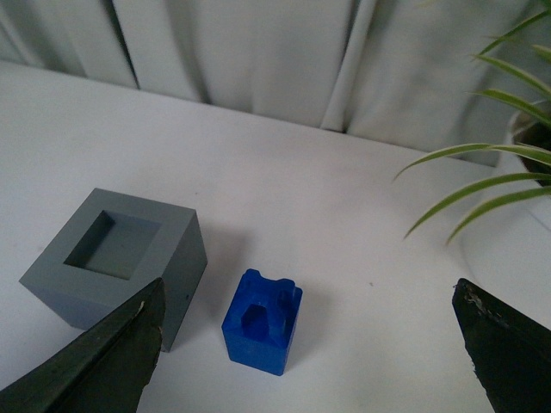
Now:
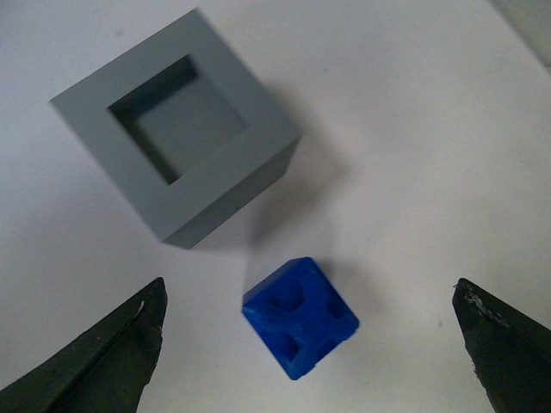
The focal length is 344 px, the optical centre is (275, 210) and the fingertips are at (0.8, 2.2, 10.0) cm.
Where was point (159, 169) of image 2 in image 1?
[116, 276]
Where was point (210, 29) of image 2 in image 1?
[110, 192]
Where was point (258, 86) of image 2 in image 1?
[156, 202]
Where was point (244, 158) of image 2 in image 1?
[169, 241]
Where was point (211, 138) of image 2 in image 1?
[141, 247]
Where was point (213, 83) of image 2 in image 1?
[126, 216]
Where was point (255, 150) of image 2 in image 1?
[173, 233]
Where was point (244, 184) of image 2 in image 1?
[179, 260]
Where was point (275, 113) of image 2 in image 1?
[174, 209]
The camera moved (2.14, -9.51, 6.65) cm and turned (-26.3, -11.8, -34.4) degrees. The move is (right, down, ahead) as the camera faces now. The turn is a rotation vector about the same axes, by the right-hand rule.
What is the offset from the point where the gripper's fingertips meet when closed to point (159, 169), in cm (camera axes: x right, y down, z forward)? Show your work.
Match in image 1: (116, 276)
Lens distortion: small
Without the rotation = (116, 276) rotated by (26.3, 11.8, 34.4) degrees = (222, 42)
Disparity in y = 42 - 169 = -127 px
Pixels from centre = 42 - 210 = -168 px
Depth = (focal length × move down - pixels from centre × move ahead) / disparity = (344 × (-9.51) - (-168) × 6.65) / (-127) = (-3271.44 - (-1117.2)) / (-127) = -2154.24 / (-127) = 17.0 cm
Right of the camera = (x - centre x) × depth / focal length = (159 - 275) × 17.0 / 344 = -5.7 cm
Down from the camera = (y - centre y) × depth / focal length = (169 - 210) × 17.0 / 344 = -2.0 cm
Offset = (right, down, depth) - fingertips = (-5.7, -2.0, 17.0) - (0.8, 2.2, 10.0) = (-6.5, -4.2, 7.0) cm
Between the fingers? no
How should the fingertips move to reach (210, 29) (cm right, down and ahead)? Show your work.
Match in image 1: (110, 192)
Lens distortion: small
Without the rotation = (110, 192) rotated by (26.3, 11.8, 34.4) degrees = (257, -53)
Disparity in y = -53 - 29 = -82 px
Pixels from centre = -53 - 210 = -263 px
Depth = (focal length × move down - pixels from centre × move ahead) / disparity = (344 × (-9.51) - (-263) × 6.65) / (-82) = (-3271.44 - (-1748.95)) / (-82) = -1522.49 / (-82) = 18.6 cm
Right of the camera = (x - centre x) × depth / focal length = (210 - 275) × 18.6 / 344 = -3.5 cm
Down from the camera = (y - centre y) × depth / focal length = (29 - 210) × 18.6 / 344 = -9.8 cm
Offset = (right, down, depth) - fingertips = (-3.5, -9.8, 18.6) - (0.8, 2.2, 10.0) = (-4.3, -12.0, 8.6) cm
Between the fingers? no
